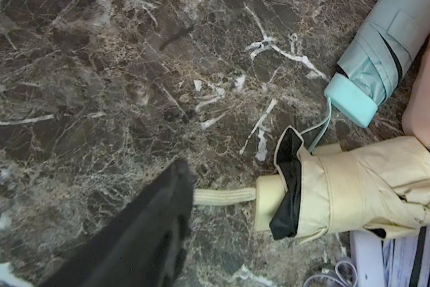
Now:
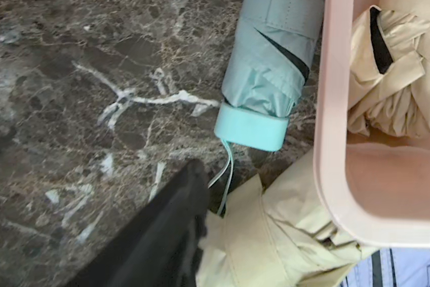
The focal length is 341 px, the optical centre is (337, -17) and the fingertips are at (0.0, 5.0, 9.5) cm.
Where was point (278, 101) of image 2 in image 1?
[377, 89]
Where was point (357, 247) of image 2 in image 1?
[423, 207]
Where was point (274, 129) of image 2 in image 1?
[370, 107]
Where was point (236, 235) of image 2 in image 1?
[331, 164]
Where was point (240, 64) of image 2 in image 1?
[359, 51]
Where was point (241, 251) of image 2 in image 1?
[336, 173]
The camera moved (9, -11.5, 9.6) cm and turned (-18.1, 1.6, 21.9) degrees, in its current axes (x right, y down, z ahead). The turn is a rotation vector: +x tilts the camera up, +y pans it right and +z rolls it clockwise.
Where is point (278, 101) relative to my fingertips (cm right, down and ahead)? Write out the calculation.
Match in image 1: (377, 89)
Lens distortion: small
Corrected for the turn = (377, 89) rotated by (18.1, -1.6, -21.9) degrees = (381, -39)
Disparity in y = -39 - 101 = -140 px
Pixels from centre = -39 - (-17) = -22 px
Depth = (focal length × move down - pixels from centre × move ahead) / disparity = (341 × (-11.5) - (-22) × 9.6) / (-140) = (-3921.5 - (-211.2)) / (-140) = -3710.3 / (-140) = 26.5 cm
Right of the camera ≈ -4.6 cm
Down from the camera ≈ 8.6 cm
Offset = (right, down, depth) - fingertips = (-4.6, 8.6, 26.5) - (0.0, 5.0, 9.5) = (-4.6, 3.6, 17.0) cm
Between the fingers? no
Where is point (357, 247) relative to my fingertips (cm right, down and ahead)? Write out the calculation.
Match in image 1: (423, 207)
Lens distortion: small
Corrected for the turn = (423, 207) rotated by (18.1, -1.6, -21.9) degrees = (452, 38)
Disparity in y = 38 - 247 = -209 px
Pixels from centre = 38 - (-17) = 55 px
Depth = (focal length × move down - pixels from centre × move ahead) / disparity = (341 × (-11.5) - 55 × 9.6) / (-209) = (-3921.5 - 528) / (-209) = -4449.5 / (-209) = 21.3 cm
Right of the camera ≈ 1.3 cm
Down from the camera ≈ 15.5 cm
Offset = (right, down, depth) - fingertips = (1.3, 15.5, 21.3) - (0.0, 5.0, 9.5) = (1.3, 10.5, 11.8) cm
Between the fingers? no
